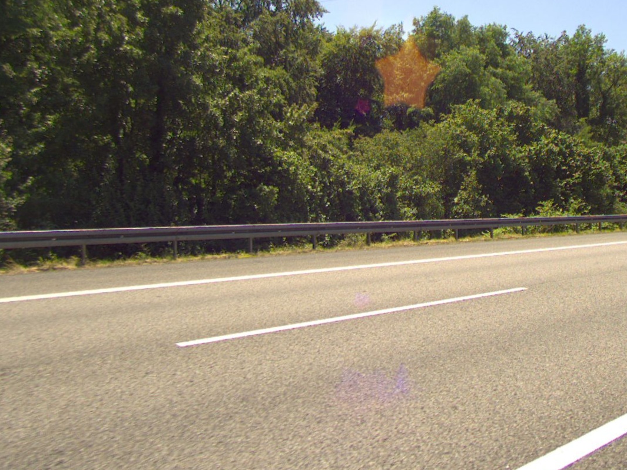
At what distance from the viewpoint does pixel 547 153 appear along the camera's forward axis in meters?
28.4

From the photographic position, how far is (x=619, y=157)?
3446cm

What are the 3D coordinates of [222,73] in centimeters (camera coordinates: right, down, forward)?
(-300, -519, 1951)

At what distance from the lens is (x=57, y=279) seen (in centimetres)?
1020

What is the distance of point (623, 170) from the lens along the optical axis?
33604 mm

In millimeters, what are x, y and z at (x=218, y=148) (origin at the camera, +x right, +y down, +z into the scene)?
(-2730, -2413, 17033)

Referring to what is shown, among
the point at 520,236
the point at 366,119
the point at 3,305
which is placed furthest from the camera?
the point at 366,119

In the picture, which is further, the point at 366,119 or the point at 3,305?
the point at 366,119

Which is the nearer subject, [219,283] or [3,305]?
[3,305]

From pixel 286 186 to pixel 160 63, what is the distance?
5386 millimetres

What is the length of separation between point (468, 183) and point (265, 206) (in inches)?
460

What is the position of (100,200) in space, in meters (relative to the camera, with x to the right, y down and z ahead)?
(-5.56, -0.88, 15.82)

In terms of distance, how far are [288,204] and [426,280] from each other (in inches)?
402

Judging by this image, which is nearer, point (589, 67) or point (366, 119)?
point (366, 119)

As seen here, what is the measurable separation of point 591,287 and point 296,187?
38.1 ft

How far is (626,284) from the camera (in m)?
9.32

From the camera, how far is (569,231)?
22.6 meters

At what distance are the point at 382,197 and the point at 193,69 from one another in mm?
8633

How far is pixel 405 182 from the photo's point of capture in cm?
2355

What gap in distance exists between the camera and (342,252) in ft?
47.8

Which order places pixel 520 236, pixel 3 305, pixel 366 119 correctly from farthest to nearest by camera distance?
pixel 366 119 > pixel 520 236 > pixel 3 305

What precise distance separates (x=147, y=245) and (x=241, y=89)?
660 centimetres

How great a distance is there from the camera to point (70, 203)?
1566 centimetres
